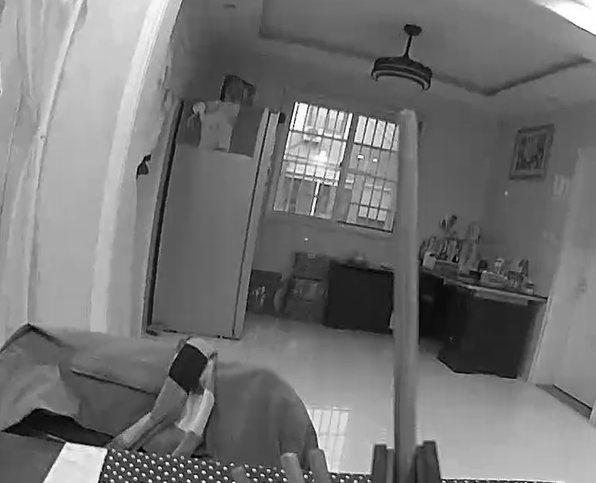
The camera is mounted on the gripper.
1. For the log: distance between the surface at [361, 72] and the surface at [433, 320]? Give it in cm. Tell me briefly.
About 251cm.
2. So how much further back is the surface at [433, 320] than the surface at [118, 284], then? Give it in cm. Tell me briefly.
The surface at [433, 320] is farther by 212cm.
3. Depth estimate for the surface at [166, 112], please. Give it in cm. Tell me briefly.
304cm from the camera.
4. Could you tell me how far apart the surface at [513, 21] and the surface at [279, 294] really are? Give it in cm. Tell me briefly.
That's roughly 317cm.
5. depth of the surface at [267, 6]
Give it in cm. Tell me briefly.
The depth is 364cm.
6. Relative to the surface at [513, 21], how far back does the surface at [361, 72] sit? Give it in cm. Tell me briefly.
Just about 216cm.
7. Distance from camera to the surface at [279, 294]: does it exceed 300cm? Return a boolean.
true
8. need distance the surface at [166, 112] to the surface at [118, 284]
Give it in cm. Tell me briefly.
Just about 130cm.
